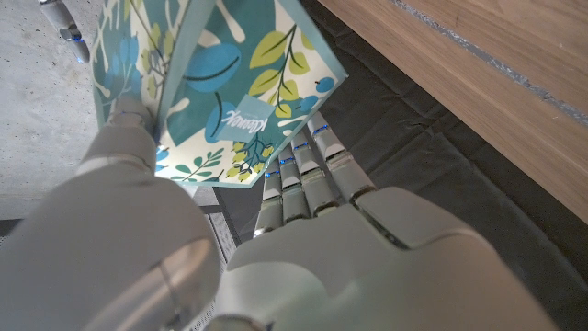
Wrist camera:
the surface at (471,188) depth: 18.8 inches
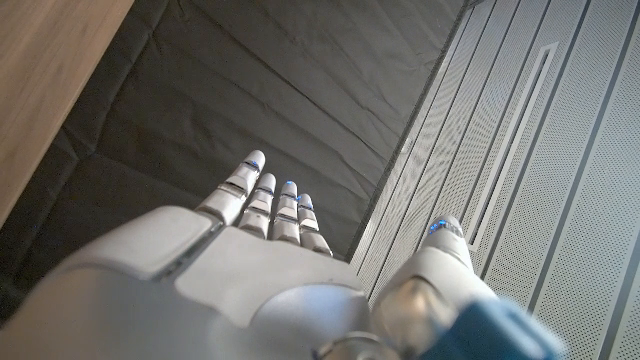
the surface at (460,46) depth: 75.6 inches
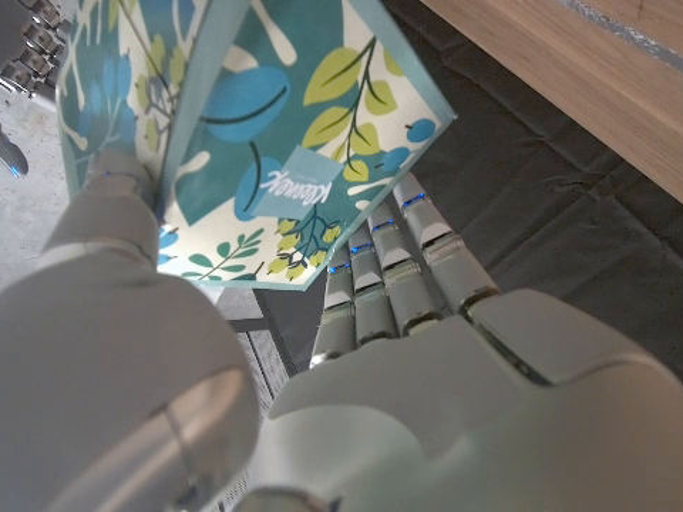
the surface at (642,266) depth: 17.4 inches
